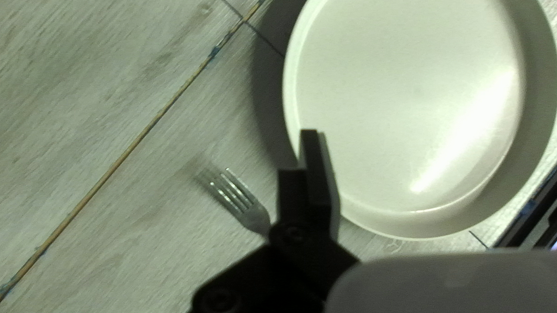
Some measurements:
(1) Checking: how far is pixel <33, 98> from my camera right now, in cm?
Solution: 33.1 cm
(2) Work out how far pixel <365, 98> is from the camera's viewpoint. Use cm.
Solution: 39.0 cm
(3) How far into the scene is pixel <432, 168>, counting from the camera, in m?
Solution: 0.412 m
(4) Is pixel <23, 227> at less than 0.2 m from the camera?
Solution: No
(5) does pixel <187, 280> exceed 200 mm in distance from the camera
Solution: Yes
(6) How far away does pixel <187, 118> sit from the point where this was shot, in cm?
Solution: 35.9 cm
